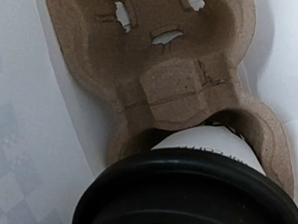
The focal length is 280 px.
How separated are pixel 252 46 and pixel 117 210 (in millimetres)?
141

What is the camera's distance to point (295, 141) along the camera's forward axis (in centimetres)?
17.9

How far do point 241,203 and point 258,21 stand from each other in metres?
0.134

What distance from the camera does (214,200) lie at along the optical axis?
7.2 cm

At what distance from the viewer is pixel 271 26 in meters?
0.164

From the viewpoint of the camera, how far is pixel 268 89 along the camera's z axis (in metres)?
0.175

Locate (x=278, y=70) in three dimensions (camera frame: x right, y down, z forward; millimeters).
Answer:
(85, -29, 170)

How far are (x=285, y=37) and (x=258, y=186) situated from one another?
13.0cm

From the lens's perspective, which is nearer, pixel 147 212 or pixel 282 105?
pixel 147 212

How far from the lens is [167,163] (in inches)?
3.15

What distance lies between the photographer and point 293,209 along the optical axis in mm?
73

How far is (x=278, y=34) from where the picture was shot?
16.4cm

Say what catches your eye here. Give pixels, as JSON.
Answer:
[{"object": "brown cardboard carrier", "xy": [149, 9]}, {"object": "takeout coffee cup", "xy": [205, 149]}]

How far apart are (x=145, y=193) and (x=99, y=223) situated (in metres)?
0.016

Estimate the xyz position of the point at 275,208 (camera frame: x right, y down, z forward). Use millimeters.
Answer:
(37, 28, 72)

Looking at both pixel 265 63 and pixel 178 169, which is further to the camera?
pixel 265 63

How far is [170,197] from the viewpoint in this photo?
7.3 cm
